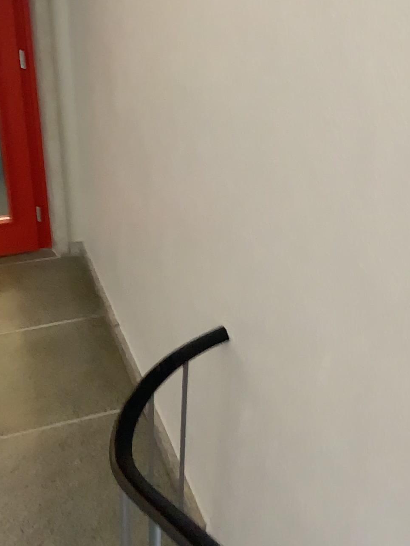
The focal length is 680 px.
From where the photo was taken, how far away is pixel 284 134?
4.30 ft

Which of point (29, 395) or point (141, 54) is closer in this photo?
point (141, 54)

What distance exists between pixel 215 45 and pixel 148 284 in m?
1.12

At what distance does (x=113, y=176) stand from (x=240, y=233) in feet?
4.40

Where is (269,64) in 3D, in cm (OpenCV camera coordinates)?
(13, -41, 132)

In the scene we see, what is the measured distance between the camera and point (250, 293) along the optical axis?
1.61m

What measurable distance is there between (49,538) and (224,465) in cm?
74

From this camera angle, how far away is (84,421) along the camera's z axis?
277 centimetres

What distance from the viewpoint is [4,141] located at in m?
3.47

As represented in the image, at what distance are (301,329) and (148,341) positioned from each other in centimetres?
132

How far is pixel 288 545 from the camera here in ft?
5.34

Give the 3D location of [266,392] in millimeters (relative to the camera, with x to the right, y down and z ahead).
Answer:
(142, 278, 1605)

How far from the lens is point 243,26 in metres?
1.40

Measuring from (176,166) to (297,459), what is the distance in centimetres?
90

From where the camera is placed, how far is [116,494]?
2466 millimetres

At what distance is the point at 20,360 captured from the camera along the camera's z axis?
3075 mm

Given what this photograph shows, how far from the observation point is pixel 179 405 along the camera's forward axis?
2.09 meters

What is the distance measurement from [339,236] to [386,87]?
289 millimetres

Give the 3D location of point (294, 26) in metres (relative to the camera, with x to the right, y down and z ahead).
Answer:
(0.16, -0.44, 1.20)
